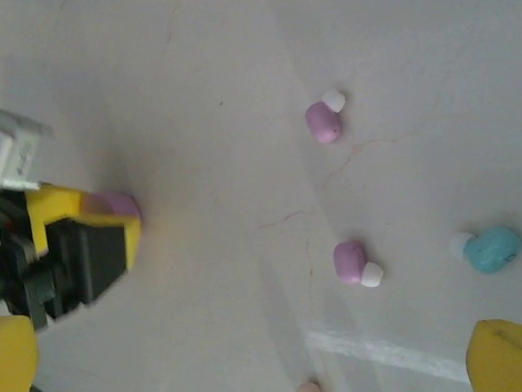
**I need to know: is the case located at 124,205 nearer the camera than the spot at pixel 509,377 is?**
Nope.

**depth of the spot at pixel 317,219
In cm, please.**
24.3 cm.

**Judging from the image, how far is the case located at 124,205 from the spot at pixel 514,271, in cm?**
26.0 cm.

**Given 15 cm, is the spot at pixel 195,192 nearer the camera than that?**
Nope.

